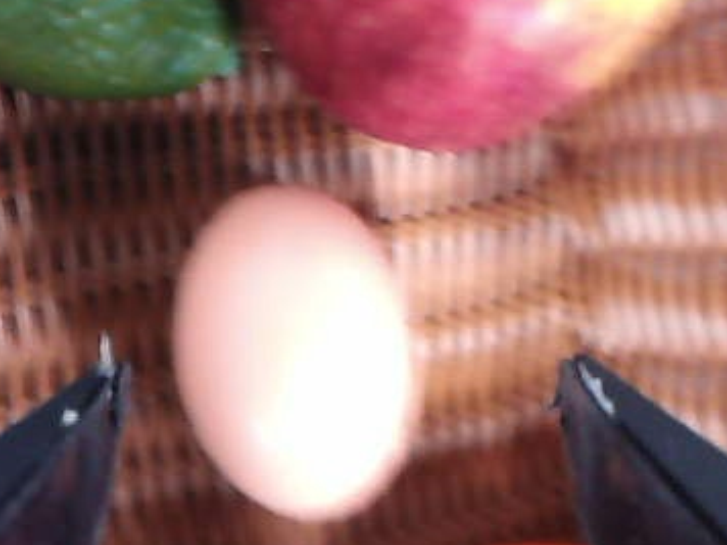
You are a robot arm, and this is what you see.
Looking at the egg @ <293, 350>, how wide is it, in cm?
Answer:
4.2 cm.
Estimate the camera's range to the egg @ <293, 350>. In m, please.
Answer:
0.158 m.
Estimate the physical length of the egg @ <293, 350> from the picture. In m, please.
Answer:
0.060 m.
